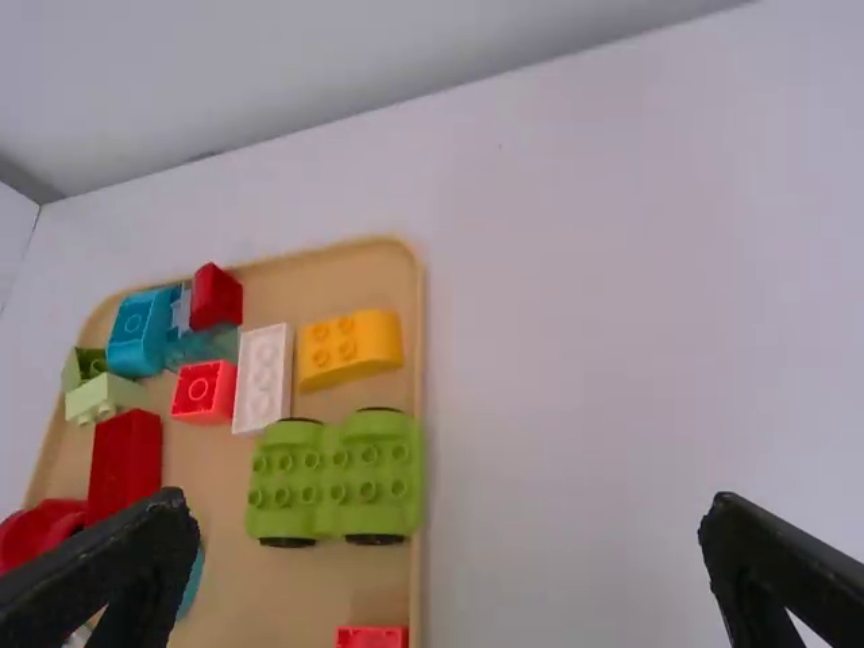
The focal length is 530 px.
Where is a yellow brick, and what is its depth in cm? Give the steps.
Location: (358, 344)
Edge pixels: (297, 361), (400, 333)
Size in the image = sqrt((400 - 297)**2 + (361 - 333)**2) = 107 px
True size ~ 6.0 cm
Depth = focal length * true size / size in the image = 530 * 6.0 / 107 = 29.7 cm
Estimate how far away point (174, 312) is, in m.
0.351
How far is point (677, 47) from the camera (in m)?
0.328
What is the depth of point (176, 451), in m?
0.320
